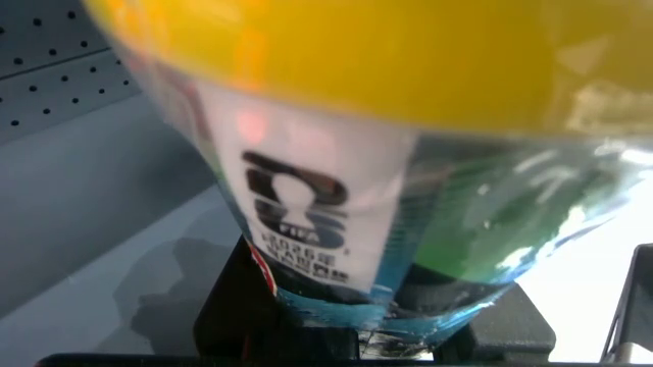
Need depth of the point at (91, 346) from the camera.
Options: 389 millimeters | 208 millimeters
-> 208 millimeters
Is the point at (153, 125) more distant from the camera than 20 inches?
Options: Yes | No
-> No
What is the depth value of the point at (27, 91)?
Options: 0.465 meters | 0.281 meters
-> 0.281 meters
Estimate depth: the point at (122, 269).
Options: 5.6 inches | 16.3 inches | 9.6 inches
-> 9.6 inches
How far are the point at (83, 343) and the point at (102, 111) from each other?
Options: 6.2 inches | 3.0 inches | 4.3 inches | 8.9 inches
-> 8.9 inches
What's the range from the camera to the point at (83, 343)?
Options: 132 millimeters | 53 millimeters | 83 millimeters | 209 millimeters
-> 209 millimeters
